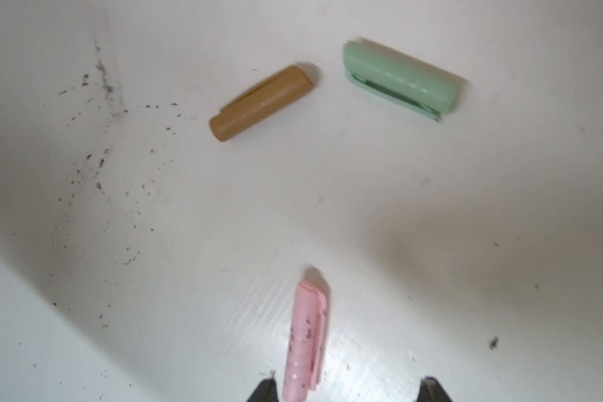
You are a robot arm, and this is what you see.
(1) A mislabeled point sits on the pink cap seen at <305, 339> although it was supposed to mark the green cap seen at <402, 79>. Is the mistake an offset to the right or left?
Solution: Left
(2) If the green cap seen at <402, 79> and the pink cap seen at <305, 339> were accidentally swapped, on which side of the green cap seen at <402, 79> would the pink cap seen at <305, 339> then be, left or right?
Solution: Right
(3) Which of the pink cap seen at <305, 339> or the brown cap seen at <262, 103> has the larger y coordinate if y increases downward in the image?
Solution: The pink cap
